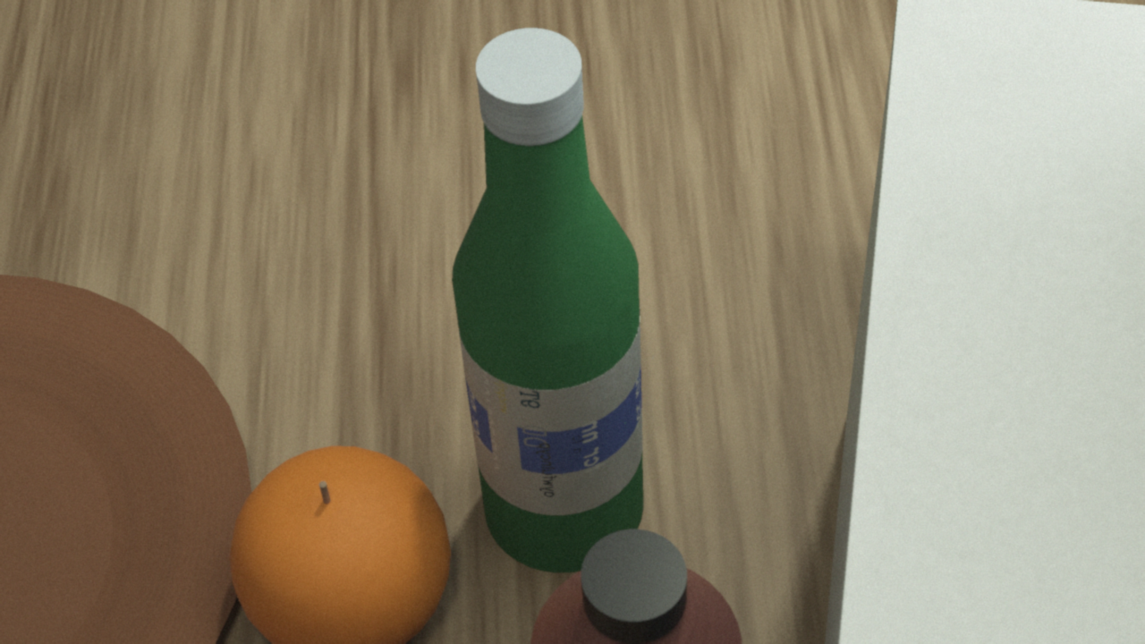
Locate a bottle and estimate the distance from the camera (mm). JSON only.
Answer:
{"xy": [547, 317], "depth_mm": 610}

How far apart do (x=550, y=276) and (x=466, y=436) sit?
0.175m

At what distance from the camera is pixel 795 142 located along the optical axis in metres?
0.850

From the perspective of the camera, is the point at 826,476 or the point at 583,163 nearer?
the point at 583,163

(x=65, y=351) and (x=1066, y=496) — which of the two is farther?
(x=65, y=351)

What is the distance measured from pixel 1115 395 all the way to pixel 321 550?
0.278 metres

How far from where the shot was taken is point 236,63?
0.893m

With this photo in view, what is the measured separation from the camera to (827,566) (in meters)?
0.722

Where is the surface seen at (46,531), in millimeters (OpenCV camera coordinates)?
(-197, 78, 740)

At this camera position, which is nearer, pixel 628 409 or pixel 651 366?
pixel 628 409

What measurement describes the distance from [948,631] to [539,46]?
0.209 meters

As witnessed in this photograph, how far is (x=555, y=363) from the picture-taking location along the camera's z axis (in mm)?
623

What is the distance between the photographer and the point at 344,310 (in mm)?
804

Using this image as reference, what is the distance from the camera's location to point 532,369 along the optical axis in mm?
626

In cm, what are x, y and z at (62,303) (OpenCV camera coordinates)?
(-20.5, -0.7, 79.4)

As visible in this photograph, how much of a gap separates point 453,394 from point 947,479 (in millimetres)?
327

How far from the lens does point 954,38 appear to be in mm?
571

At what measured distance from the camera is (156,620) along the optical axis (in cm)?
70.7
